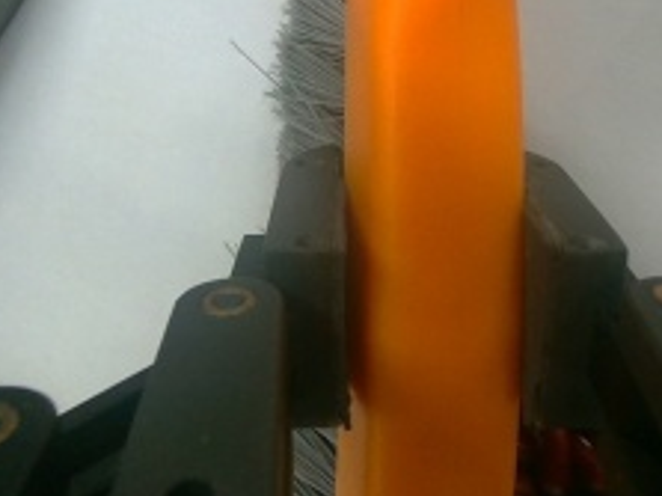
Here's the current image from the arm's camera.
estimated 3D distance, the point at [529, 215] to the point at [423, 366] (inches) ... 0.9
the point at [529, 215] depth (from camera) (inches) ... 3.2
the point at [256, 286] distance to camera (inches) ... 3.0
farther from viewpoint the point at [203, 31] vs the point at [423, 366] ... point at [203, 31]
